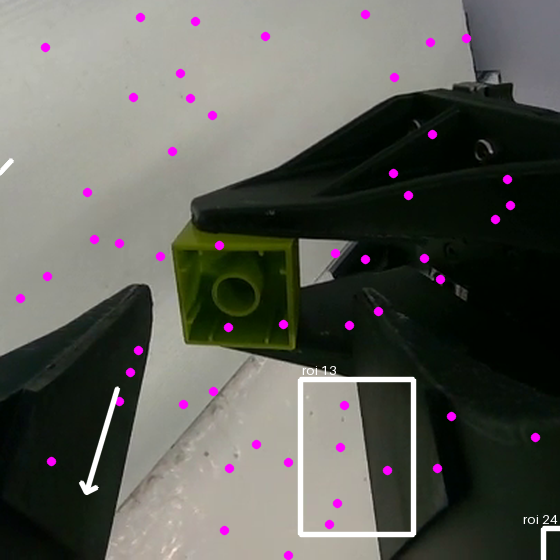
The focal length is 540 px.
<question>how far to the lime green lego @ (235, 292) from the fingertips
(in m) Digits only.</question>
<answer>0.004</answer>
